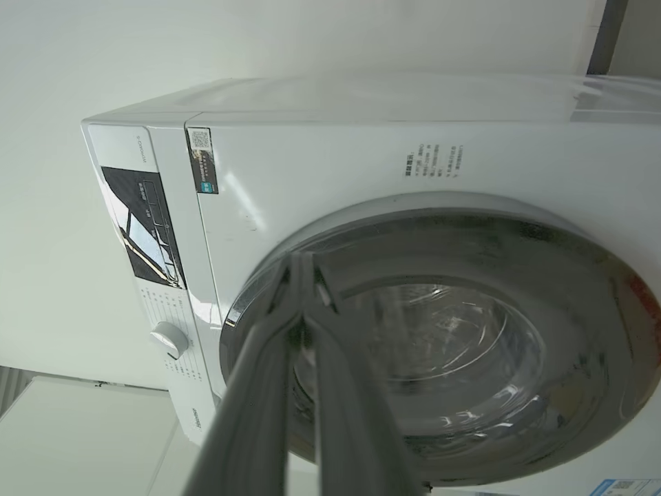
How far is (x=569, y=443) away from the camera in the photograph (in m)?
0.461

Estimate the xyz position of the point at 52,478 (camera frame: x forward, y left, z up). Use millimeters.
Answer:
(1116, 1018, -852)

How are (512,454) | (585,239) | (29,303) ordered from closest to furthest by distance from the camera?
(585,239) < (512,454) < (29,303)

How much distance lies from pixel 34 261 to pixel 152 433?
2.569 feet

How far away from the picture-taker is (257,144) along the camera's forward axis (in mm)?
306

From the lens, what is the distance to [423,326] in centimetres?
47.9

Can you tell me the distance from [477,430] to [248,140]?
51.1 cm

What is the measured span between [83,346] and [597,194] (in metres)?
1.598

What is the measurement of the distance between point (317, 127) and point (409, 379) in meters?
0.414

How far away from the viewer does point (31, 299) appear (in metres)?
1.136

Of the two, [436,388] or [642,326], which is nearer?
[642,326]

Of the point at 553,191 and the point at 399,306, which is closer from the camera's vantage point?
the point at 553,191

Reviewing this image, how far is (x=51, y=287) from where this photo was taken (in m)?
1.096

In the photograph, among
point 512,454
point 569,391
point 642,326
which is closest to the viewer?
point 642,326

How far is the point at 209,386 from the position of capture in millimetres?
491

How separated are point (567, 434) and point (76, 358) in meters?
1.608

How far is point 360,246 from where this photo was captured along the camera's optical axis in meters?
0.307

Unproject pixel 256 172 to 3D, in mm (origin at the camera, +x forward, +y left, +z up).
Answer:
(319, 72, 72)

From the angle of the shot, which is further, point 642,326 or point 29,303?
point 29,303

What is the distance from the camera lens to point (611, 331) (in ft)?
1.150

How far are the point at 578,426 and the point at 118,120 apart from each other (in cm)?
63.4

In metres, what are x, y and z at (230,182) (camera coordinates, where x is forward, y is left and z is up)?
(0.326, 0.099, 0.064)

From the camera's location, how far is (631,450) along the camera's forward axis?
1.713ft
